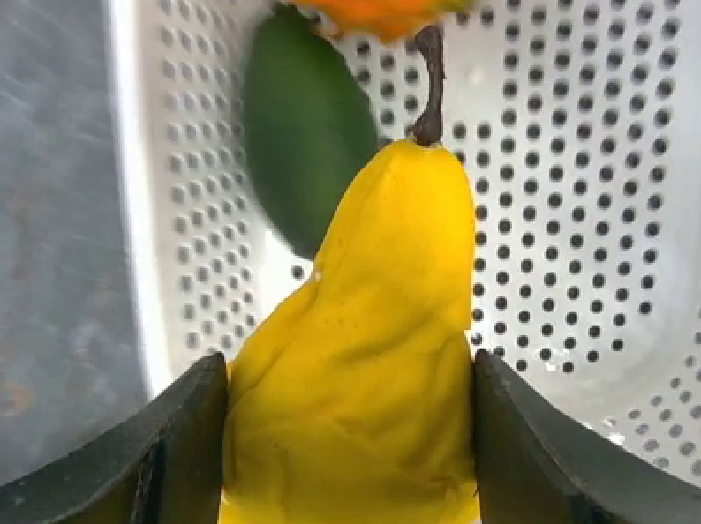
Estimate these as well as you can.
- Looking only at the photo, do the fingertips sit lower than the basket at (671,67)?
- Yes.
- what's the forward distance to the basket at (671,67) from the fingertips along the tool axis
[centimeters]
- About 17.4 cm along the axis.
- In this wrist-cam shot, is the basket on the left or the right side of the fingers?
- I'm going with right.
